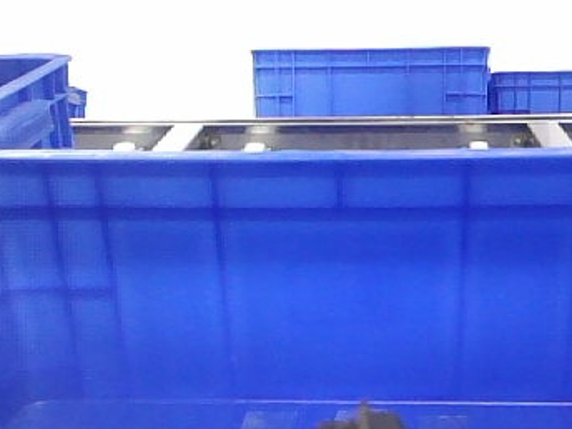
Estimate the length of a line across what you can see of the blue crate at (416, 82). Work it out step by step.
True span ≈ 42.0 cm
Edge pixels: (255, 84), (486, 80)
Span in pixels = √((486 − 255)² + (84 − 80)²) = 231 px
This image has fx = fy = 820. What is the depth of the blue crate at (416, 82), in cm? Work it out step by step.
Distance = focal length × true span ÷ span in pixels = 820 × 42.0 ÷ 231 = 149.1 cm
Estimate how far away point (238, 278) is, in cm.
47.6
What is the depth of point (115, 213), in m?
0.46
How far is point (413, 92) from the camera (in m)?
1.50
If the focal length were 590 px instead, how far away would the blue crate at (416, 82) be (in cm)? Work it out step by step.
Distance = focal length × true span ÷ span in pixels = 590 × 42.0 ÷ 231 = 107.3 cm
